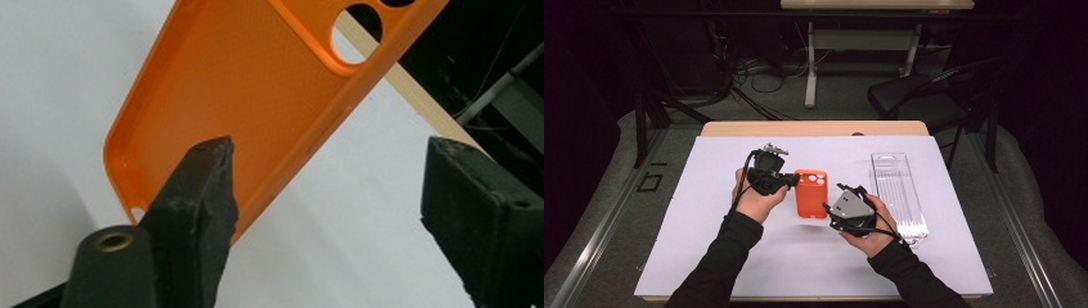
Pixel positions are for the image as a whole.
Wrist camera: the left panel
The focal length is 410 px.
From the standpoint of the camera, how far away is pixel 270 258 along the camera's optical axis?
233 millimetres

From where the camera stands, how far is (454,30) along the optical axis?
5.677ft

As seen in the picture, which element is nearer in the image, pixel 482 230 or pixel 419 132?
pixel 482 230

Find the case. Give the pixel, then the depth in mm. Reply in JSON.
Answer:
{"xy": [273, 77], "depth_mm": 132}

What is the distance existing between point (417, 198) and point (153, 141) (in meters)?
0.228

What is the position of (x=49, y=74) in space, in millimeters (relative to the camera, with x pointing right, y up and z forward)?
(-131, 47, 245)

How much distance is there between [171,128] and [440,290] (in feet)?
0.699

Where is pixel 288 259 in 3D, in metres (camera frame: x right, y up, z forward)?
(0.010, -0.061, 0.237)

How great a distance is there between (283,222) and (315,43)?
151 millimetres

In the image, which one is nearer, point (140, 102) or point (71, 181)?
point (140, 102)

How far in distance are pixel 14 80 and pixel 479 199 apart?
246 mm

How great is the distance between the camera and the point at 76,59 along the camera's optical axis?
26.1 centimetres

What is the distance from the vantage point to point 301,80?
12.5cm

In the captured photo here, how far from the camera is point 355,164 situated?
1.039ft

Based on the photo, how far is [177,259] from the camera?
6.9 centimetres

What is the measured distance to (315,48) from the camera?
12.1cm

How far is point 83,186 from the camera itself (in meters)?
0.212

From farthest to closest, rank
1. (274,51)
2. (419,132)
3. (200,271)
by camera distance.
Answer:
1. (419,132)
2. (274,51)
3. (200,271)
